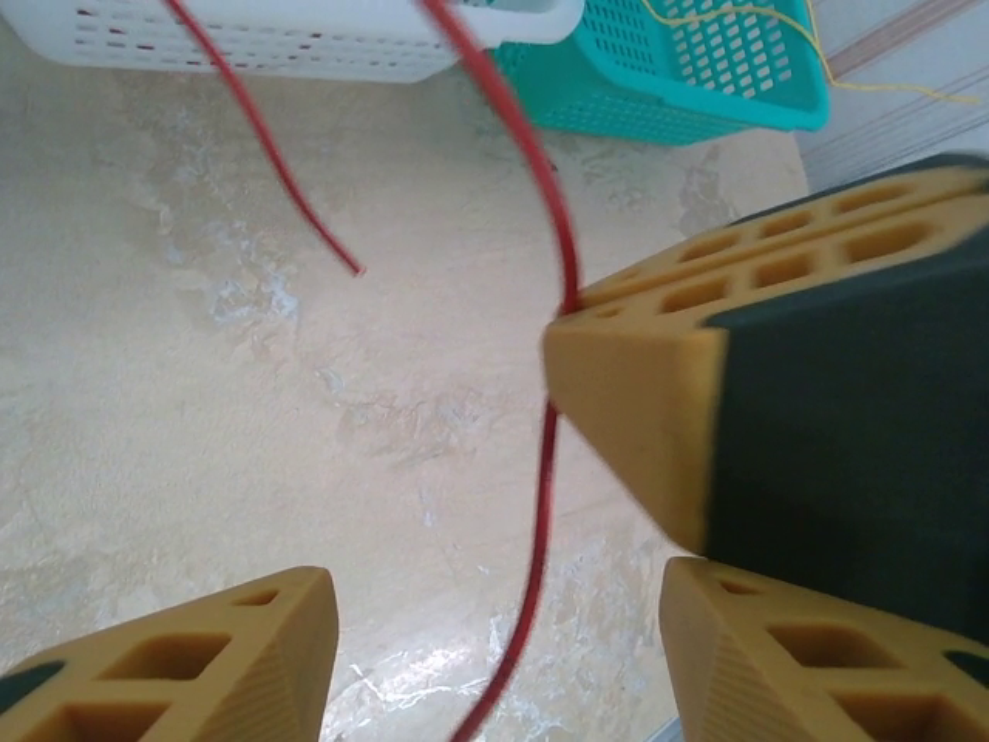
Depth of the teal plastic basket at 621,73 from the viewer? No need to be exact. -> About 306 mm
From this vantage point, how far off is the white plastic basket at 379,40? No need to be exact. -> About 266 mm
